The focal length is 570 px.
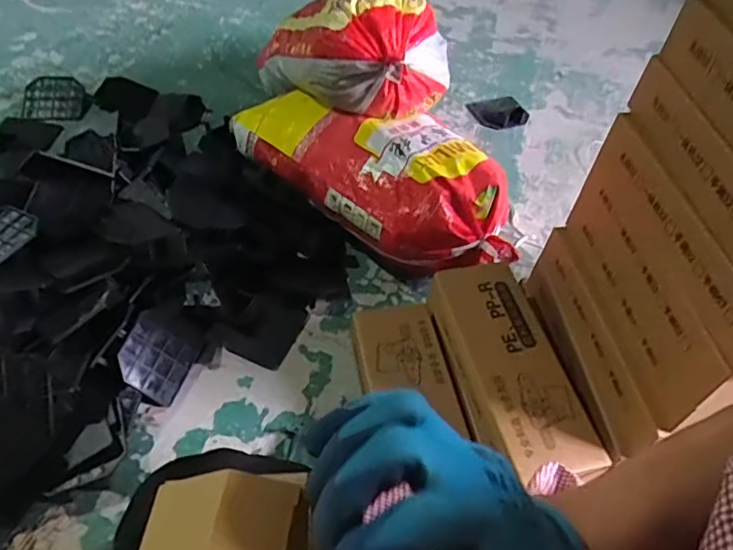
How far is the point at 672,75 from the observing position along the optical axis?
615mm

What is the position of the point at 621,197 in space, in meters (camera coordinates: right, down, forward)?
(0.325, -0.098, 0.722)

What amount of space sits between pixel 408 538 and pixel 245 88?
1.44 meters

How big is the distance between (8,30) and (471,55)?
130.1 centimetres

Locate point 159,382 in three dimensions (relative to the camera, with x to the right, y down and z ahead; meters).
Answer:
(-0.320, 0.166, 0.877)

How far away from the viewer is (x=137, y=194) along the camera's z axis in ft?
3.50

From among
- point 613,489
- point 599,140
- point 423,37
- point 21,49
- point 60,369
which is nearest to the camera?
point 613,489

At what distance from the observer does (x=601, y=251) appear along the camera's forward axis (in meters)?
0.79

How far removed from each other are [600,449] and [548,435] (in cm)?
6.8

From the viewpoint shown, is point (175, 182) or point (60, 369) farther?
point (175, 182)

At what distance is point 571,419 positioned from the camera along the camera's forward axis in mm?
754

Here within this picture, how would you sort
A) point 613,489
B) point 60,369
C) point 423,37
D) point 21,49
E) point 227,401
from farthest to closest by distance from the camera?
point 21,49, point 423,37, point 227,401, point 60,369, point 613,489

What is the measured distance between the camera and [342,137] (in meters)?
1.04

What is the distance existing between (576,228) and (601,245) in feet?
0.21

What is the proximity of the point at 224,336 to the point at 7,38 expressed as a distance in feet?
4.03

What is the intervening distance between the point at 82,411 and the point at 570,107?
1282 mm

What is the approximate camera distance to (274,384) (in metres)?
0.93

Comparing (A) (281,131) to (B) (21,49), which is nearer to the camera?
(A) (281,131)

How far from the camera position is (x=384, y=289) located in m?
1.07

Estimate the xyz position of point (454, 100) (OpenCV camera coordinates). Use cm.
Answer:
(22.6, -45.1, 146.4)

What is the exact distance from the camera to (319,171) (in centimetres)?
102.3

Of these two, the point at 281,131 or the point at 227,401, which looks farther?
the point at 281,131

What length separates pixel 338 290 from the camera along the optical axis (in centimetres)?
105.6
